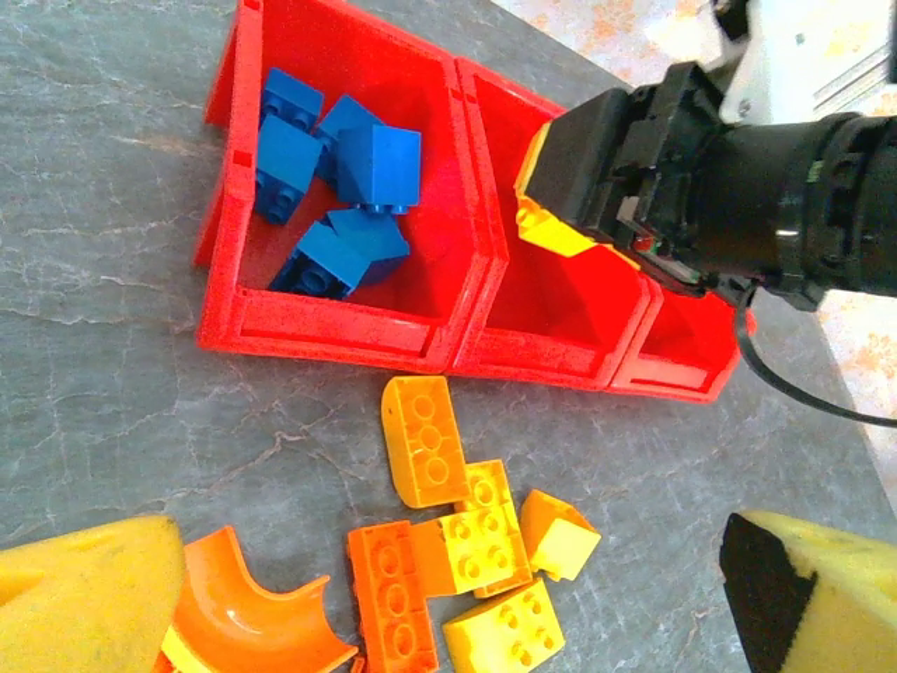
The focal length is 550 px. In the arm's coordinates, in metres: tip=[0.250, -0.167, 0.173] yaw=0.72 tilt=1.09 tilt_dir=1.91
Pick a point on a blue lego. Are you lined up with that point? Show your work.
Blue lego: pixel (288, 150)
Going straight down, the gripper lands at: (223, 598)
Gap right in the picture ≈ -0.013 m, ignoring height (the point only appears right of the landing spot because of the viewpoint)
Gap up in the picture ≈ 0.204 m
Picture right, in the arm's axes = (cos(yaw), sin(yaw)) = (cos(0.72), sin(0.72)) = (0.752, 0.659)
Picture up, in the arm's axes = (-sin(yaw), cos(yaw)) = (-0.659, 0.752)
Move = gap right · picture right + gap up · picture up = -0.013 · (0.752, 0.659) + 0.204 · (-0.659, 0.752) = (-0.144, 0.145) m
Target = tip + move = (0.250, -0.167) + (-0.144, 0.145) = (0.106, -0.022) m
Length of the move = √((-0.144)² + 0.145²) = 0.204 m
Lined up (within 0.02 m)? 0.204 ≥ 0.02, so no
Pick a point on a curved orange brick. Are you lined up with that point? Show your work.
Curved orange brick: pixel (238, 627)
Going straight down, the gripper lands at: (223, 598)
Gap right in the picture ≈ 0.008 m
Gap up in the picture ≈ -0.009 m
Picture right, in the arm's axes = (cos(yaw), sin(yaw)) = (cos(0.72), sin(0.72)) = (0.752, 0.659)
Picture up, in the arm's axes = (-sin(yaw), cos(yaw)) = (-0.659, 0.752)
Move = gap right · picture right + gap up · picture up = 0.008 · (0.752, 0.659) + (-0.009) · (-0.659, 0.752) = (0.012, -0.001) m
Target = tip + move = (0.250, -0.167) + (0.012, -0.001) = (0.262, -0.168) m
Length of the move = √(0.012² + (-0.001)²) = 0.012 m
Lined up (within 0.02 m)? 0.012 < 0.02, so yes
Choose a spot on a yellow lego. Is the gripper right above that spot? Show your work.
Yellow lego: pixel (509, 634)
Going straight down, the gripper lands at: (223, 598)
Gap right in the picture ≈ 0.130 m
Gap up in the picture ≈ -0.009 m
Picture right, in the arm's axes = (cos(yaw), sin(yaw)) = (cos(0.72), sin(0.72)) = (0.752, 0.659)
Picture up, in the arm's axes = (-sin(yaw), cos(yaw)) = (-0.659, 0.752)
Move = gap right · picture right + gap up · picture up = 0.130 · (0.752, 0.659) + (-0.009) · (-0.659, 0.752) = (0.104, 0.079) m
Target = tip + move = (0.250, -0.167) + (0.104, 0.079) = (0.354, -0.088) m
Length of the move = √(0.104² + 0.079²) = 0.131 m
Lined up (within 0.02 m)? 0.131 ≥ 0.02, so no
